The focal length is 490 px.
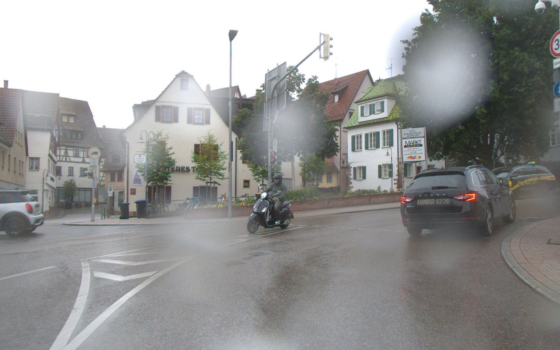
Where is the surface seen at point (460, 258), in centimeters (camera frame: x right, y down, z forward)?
(300, 132, 813)

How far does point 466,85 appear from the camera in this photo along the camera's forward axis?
97.2 feet

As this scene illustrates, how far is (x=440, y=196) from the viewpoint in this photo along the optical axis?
32.1 feet

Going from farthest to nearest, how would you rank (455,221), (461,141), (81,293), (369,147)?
(369,147) > (461,141) > (455,221) > (81,293)

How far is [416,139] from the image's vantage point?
27800 millimetres

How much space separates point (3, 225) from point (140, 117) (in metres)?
24.5

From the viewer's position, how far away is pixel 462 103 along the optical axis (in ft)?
97.0

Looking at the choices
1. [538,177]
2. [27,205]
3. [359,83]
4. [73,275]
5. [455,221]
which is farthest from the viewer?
[359,83]

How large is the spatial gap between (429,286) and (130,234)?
890 centimetres

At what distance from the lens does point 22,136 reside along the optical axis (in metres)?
52.3

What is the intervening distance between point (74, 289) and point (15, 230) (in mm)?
10168

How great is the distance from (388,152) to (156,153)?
22828mm

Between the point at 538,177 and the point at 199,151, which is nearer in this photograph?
the point at 538,177

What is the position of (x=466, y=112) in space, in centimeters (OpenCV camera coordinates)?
(1142, -369, 2994)

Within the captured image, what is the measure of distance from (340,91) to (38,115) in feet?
121

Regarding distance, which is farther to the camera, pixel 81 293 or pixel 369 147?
pixel 369 147

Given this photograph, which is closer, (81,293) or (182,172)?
(81,293)

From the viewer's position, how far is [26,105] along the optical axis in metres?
59.8

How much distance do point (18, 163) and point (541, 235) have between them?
5144 centimetres

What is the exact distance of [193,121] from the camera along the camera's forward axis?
40099 millimetres

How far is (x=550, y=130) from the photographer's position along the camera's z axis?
36715 mm

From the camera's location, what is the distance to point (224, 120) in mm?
40663

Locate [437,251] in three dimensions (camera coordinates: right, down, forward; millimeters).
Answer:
(3013, 1406, 9366)
